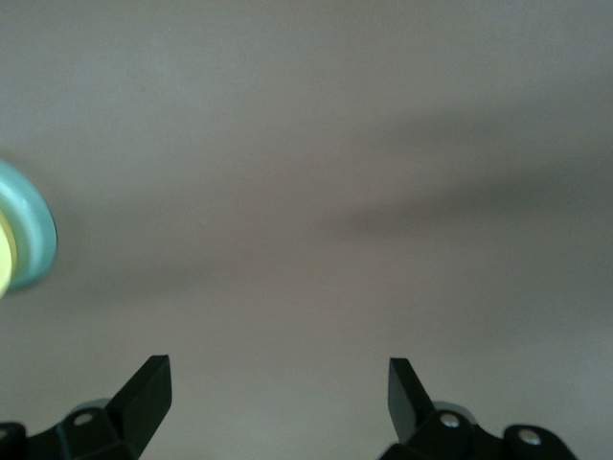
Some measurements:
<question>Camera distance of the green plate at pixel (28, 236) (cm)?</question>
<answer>43.8</answer>
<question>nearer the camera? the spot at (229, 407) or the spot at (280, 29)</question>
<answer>spot at (280, 29)</answer>
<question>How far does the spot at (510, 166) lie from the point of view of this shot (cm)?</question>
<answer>41.8</answer>
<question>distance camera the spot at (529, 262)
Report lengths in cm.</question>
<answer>45.6</answer>
